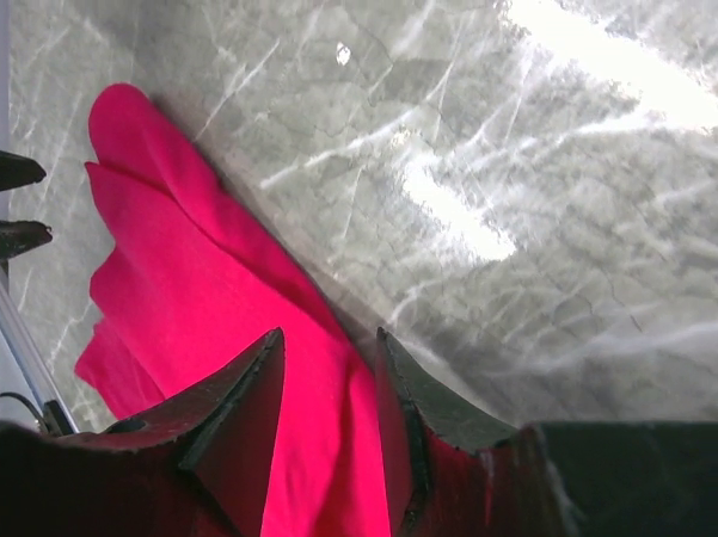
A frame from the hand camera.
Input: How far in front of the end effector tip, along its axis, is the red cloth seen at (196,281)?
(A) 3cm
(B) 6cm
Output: (B)
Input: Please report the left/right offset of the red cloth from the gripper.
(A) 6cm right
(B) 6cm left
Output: (B)
